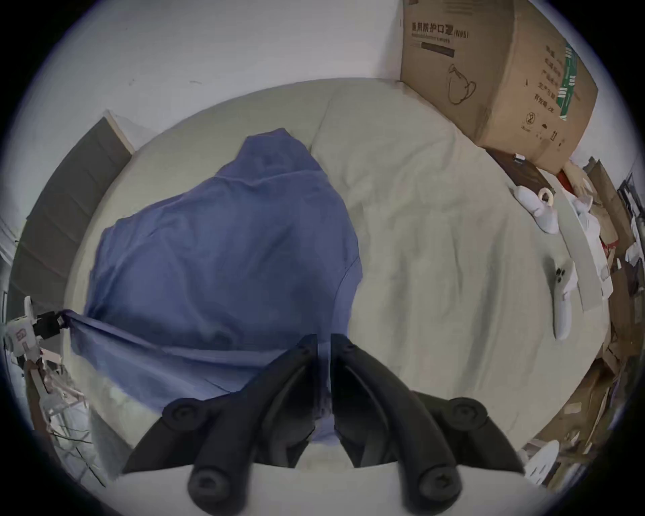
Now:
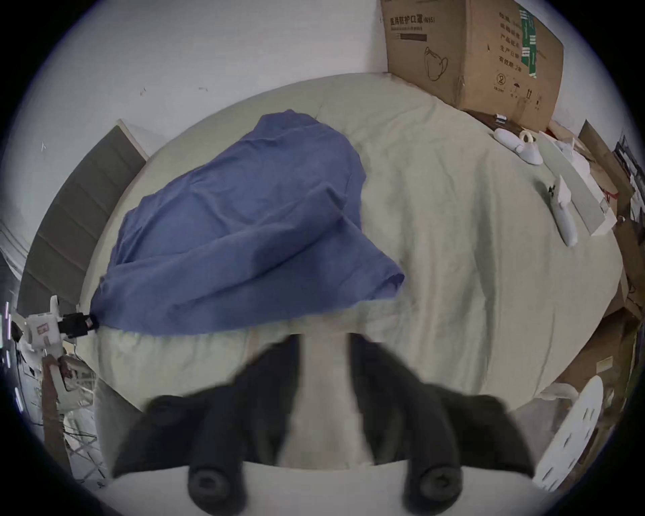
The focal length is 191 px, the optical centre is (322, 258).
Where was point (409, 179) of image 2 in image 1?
[413, 275]
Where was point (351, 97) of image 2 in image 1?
[358, 116]
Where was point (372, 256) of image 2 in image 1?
hidden
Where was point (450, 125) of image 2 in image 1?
[470, 175]
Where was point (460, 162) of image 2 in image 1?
[475, 242]
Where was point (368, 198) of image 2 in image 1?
[361, 304]
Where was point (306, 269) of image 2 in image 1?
hidden
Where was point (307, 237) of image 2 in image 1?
hidden
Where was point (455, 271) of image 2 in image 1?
hidden
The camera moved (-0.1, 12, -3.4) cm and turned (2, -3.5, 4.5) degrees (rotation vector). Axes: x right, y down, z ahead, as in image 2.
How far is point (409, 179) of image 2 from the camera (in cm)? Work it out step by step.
Same point in image 1: (413, 275)
Lens distortion: too large to triangulate
Depth by eye ≈ 22.0 cm
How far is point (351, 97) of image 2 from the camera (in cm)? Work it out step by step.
Same point in image 1: (358, 116)
Lens distortion: too large to triangulate
Depth by eye ≈ 40.2 cm
